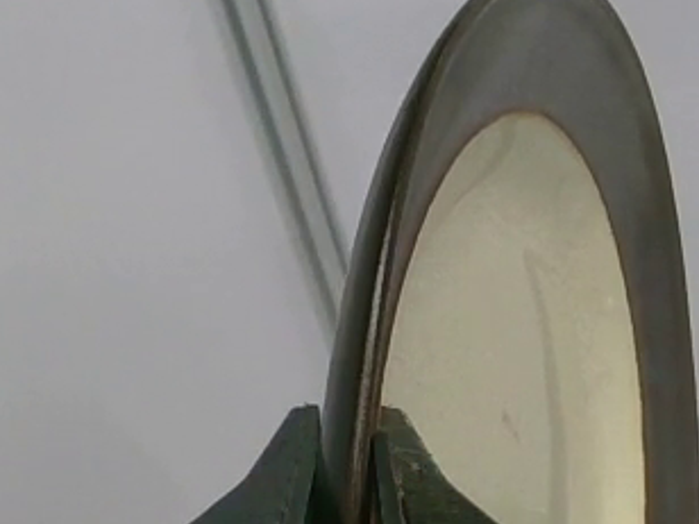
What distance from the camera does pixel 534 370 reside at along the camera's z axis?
21.6 centimetres

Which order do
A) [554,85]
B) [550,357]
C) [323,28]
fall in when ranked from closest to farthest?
[554,85] → [550,357] → [323,28]

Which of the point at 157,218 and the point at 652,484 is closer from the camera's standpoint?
the point at 652,484

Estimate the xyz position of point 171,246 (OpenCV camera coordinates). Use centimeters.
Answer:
(-10.6, -0.9, 53.5)

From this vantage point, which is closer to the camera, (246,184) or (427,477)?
(427,477)

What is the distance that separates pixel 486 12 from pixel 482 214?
48 millimetres

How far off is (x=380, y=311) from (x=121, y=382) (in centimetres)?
39.6

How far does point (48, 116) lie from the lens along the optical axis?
45.6 centimetres

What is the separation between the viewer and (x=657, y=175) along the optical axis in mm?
252

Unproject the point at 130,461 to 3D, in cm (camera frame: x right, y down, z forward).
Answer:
(-12.1, 11.1, 48.7)

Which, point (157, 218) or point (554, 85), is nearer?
point (554, 85)

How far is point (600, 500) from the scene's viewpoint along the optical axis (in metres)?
0.25

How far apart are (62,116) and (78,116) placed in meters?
0.01

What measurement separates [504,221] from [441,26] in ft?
1.26

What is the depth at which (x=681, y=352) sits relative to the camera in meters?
0.28

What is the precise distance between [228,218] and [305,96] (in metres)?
0.10

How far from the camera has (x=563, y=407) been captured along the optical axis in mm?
230

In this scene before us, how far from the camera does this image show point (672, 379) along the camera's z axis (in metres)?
0.27

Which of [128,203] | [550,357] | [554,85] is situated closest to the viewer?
[554,85]

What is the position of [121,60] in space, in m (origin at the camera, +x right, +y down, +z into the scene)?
(-0.127, -0.112, 0.505)

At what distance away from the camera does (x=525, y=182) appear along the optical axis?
0.20 meters

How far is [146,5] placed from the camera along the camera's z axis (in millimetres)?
528

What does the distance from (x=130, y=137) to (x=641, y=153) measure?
338 mm
